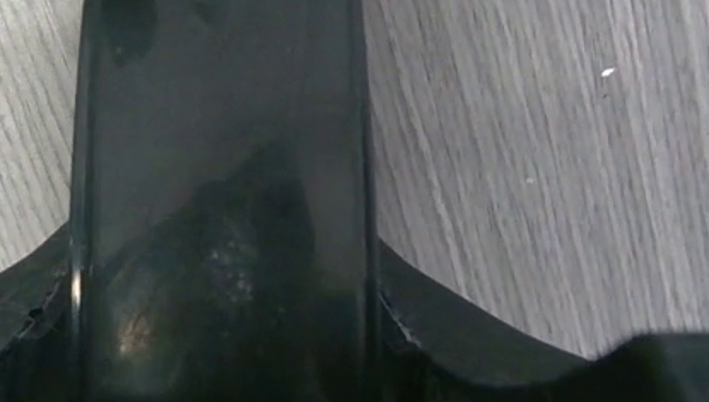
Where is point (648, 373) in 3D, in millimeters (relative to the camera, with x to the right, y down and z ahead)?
(15, 9, 42)

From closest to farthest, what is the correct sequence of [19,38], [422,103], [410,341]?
[410,341]
[19,38]
[422,103]

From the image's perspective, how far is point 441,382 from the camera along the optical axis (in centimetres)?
7.1

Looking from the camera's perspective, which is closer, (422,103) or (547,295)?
(422,103)

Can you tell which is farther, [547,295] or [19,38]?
[547,295]

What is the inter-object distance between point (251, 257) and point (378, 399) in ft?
0.074

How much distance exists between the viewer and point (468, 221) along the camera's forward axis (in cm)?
16.6

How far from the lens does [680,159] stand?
17.5 cm

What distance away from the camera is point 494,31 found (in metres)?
0.155

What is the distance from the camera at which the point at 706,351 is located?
0.127 ft

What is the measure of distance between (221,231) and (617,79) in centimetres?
11.0

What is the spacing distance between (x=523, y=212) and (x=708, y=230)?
0.045 metres

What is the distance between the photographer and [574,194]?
0.171 metres

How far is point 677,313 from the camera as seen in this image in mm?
187

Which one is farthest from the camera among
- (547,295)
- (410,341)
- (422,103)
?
(547,295)

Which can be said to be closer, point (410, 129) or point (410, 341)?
point (410, 341)

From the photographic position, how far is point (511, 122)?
162 mm

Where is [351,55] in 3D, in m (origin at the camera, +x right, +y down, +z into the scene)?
(-0.001, -0.018, 0.090)

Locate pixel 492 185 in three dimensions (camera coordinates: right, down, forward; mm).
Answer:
(29, -4, 165)

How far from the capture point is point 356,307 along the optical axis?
0.296 feet

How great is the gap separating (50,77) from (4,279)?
54 millimetres

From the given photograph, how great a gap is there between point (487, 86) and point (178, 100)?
8.8cm
